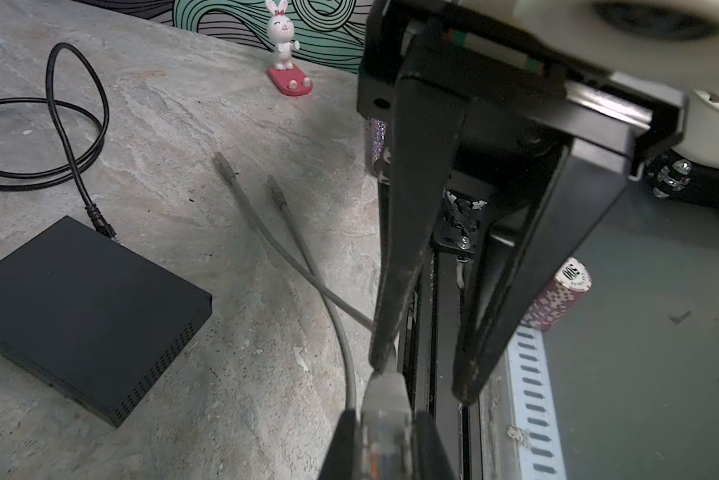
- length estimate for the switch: 0.16 m.
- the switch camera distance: 0.30 m.
